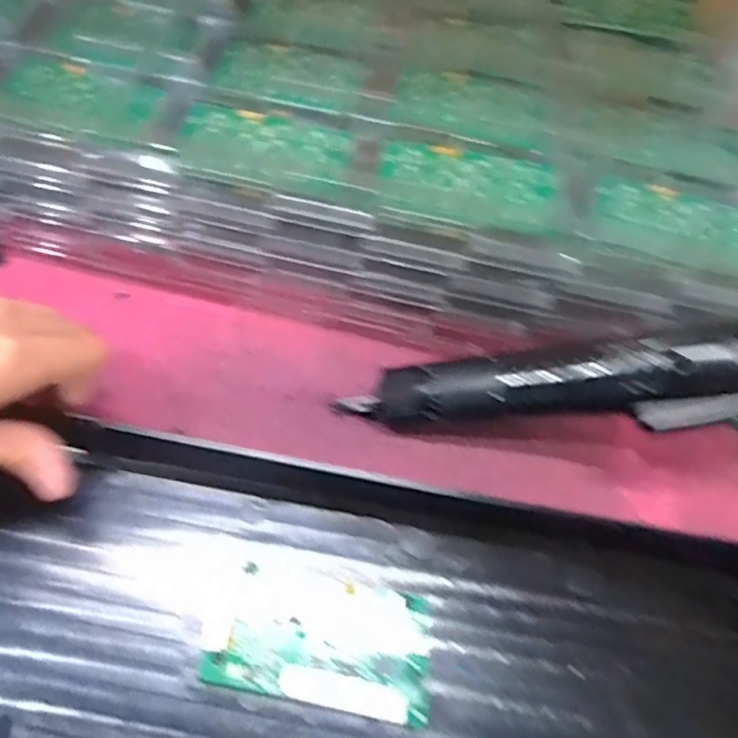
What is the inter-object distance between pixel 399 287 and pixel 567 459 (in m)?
0.13

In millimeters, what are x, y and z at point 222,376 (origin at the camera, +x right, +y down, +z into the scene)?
(-84, 2, 342)

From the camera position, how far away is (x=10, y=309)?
0.23 m

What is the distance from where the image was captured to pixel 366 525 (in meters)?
0.32

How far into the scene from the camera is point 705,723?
0.32m

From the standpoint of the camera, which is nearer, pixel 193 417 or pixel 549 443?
pixel 193 417

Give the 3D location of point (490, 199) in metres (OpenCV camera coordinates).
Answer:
(0.063, -0.093, 0.331)

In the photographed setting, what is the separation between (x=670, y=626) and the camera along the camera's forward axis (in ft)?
1.11

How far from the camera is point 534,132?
36.3cm

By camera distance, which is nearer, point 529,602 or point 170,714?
point 170,714

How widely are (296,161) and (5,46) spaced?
0.20m

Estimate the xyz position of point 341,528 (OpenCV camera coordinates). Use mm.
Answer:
(-16, 74, 319)

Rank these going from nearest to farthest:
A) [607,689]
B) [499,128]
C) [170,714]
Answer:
1. [170,714]
2. [607,689]
3. [499,128]

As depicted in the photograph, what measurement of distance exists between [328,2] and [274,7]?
40mm

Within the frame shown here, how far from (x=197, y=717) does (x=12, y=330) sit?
178 mm

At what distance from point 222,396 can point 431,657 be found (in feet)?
0.52

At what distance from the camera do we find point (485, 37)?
1.356ft

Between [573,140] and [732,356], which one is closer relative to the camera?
[732,356]

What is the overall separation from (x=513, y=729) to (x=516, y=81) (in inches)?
13.91

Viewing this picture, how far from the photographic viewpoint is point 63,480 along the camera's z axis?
0.26m

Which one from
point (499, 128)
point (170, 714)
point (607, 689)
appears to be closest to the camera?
point (170, 714)

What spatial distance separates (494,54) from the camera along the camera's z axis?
406 mm

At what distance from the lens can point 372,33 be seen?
39.2cm
